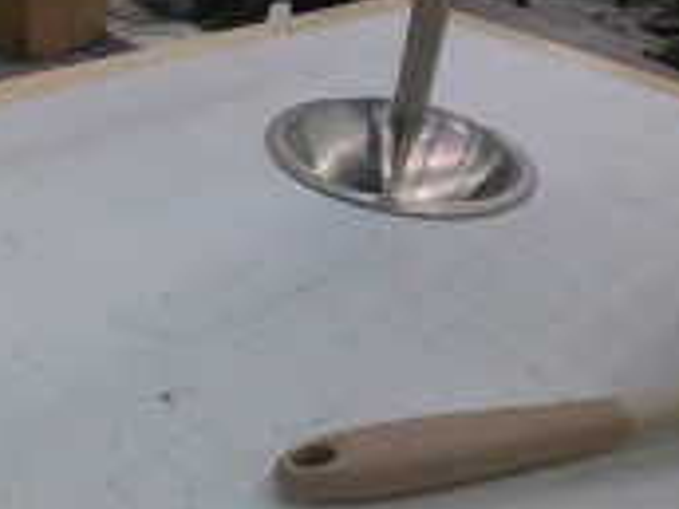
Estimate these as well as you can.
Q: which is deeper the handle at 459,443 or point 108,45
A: point 108,45
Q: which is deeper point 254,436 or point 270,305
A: point 270,305
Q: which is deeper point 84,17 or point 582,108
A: point 84,17
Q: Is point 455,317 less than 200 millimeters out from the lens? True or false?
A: False.
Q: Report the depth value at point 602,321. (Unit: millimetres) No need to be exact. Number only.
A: 375
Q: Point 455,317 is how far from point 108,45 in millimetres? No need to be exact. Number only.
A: 2139
